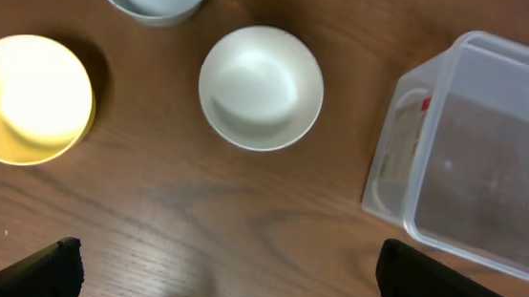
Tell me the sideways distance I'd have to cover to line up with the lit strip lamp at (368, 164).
No lit strip lamp visible
